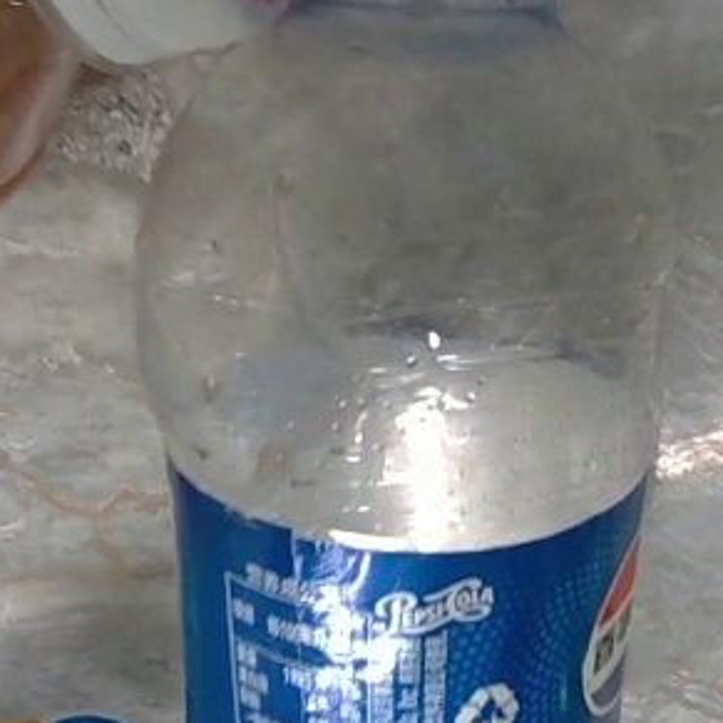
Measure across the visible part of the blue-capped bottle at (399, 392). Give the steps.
Physical size ≈ 5.3 cm
Edge pixels: (150, 392), (657, 392)
Apparent size = 657 − 150 = 507 px
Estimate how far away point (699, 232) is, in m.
0.128
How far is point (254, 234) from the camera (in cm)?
8.7
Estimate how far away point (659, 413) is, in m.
0.140
